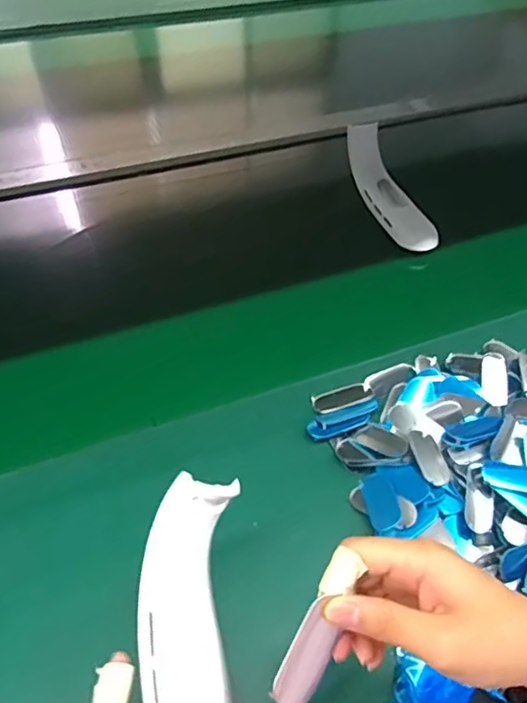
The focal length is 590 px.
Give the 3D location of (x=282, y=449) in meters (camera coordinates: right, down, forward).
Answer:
(0.017, 0.085, 0.506)

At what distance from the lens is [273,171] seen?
2.486 ft

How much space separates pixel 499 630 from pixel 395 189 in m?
0.600

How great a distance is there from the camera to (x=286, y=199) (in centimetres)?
76.3

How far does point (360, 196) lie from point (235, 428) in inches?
15.43

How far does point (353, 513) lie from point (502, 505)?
0.117 m

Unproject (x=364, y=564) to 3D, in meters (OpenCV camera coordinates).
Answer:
(0.051, 0.107, 0.286)

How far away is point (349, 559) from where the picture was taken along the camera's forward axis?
28.8 centimetres

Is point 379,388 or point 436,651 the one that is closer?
point 436,651

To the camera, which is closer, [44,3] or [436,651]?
[436,651]

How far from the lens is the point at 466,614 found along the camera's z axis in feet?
0.866

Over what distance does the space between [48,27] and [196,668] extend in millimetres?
2064

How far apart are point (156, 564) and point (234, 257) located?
512 millimetres

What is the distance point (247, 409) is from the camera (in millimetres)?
527

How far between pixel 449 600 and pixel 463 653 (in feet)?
0.078

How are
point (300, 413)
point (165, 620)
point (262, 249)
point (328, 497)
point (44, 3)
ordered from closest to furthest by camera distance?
1. point (165, 620)
2. point (328, 497)
3. point (300, 413)
4. point (262, 249)
5. point (44, 3)

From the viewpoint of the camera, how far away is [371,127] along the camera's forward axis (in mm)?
770

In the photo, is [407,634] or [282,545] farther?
[282,545]

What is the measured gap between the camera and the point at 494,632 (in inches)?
10.34

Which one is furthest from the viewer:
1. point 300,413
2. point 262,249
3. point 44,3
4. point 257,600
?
point 44,3

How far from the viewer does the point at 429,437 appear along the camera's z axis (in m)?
0.493

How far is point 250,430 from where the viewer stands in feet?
1.690

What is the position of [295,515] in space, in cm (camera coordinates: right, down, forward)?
(2.6, 13.3, 47.0)
